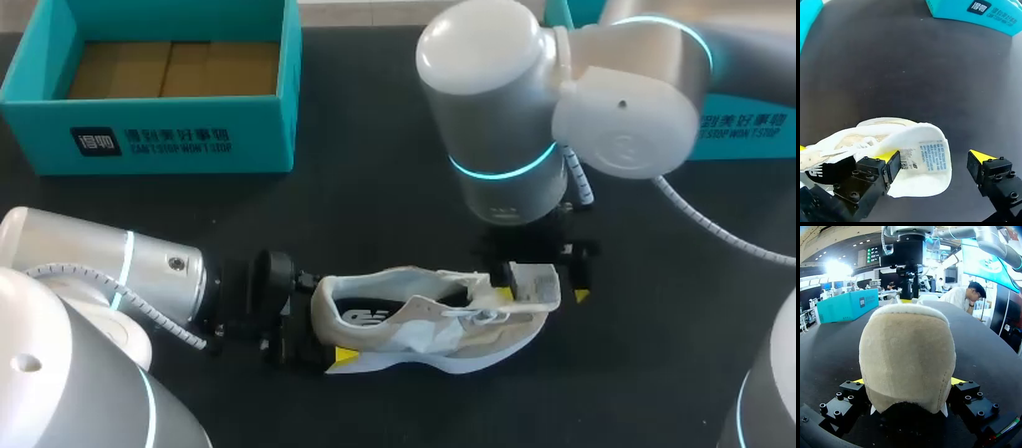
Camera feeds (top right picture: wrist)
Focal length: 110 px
Input: How far back from the lens is the surface at (871, 86), in m?
Output: 0.188 m
Input: I'd like the distance from the camera to the surface at (856, 30). Use m.
Output: 0.192 m
Input: Need depth of the surface at (951, 129) from the camera. Use m.
Output: 0.194 m
Input: Distance of the surface at (951, 129) relative to the surface at (917, 79), in m?
Output: 0.110 m
Input: How far are the surface at (856, 30) and the surface at (871, 86) from each other, in m?
Output: 0.156 m
Input: How far back from the lens is the surface at (883, 29), in m?
Output: 0.196 m
Input: Could you work out the distance between the surface at (888, 62) and the surface at (992, 120), in m?
Output: 0.252 m
